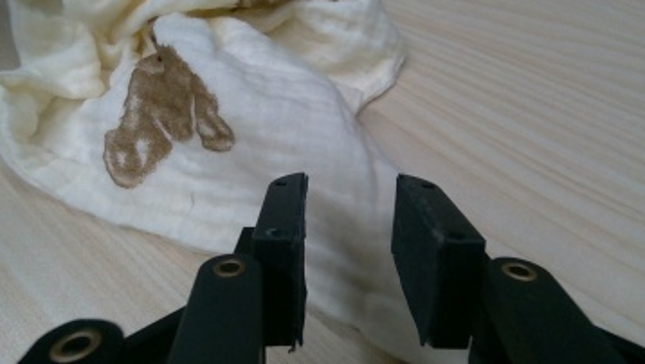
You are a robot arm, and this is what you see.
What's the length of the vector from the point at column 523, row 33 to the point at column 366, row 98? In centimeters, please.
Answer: Around 9.9 cm
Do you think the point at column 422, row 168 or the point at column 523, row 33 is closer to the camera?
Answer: The point at column 422, row 168
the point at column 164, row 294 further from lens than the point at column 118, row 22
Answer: No
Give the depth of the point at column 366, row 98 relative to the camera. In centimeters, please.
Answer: Around 18.2 cm
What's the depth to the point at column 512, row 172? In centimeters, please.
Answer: Around 16.3 cm
